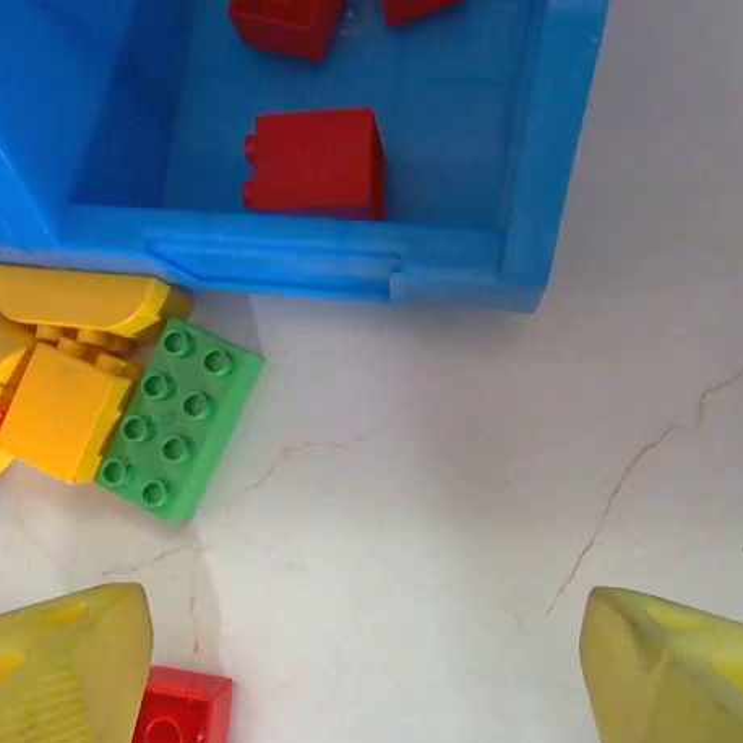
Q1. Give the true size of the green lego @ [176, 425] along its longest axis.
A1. 61 mm

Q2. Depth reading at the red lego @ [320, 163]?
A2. 200 mm

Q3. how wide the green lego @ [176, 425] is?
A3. 35 mm

